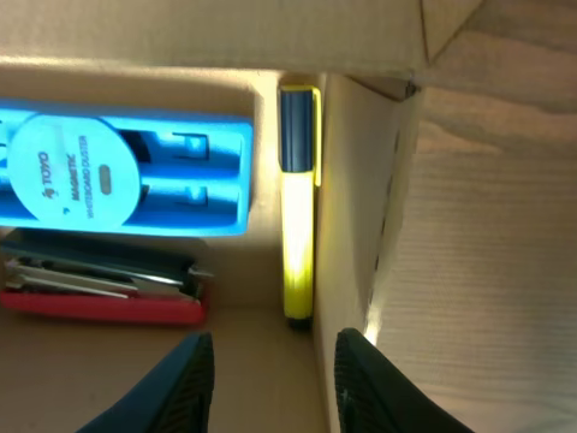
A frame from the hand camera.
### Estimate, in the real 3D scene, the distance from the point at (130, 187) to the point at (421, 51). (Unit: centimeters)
Approx. 12.3 cm.

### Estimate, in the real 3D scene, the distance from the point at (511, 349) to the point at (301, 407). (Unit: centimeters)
Approx. 15.7 cm.

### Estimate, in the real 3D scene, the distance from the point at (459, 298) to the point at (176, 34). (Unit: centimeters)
Approx. 21.1 cm.

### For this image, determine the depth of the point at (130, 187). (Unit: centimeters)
Approx. 15.8 cm.

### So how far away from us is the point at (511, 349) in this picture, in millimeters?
Approx. 246 mm.

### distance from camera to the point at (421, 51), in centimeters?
Approx. 7.8 cm.

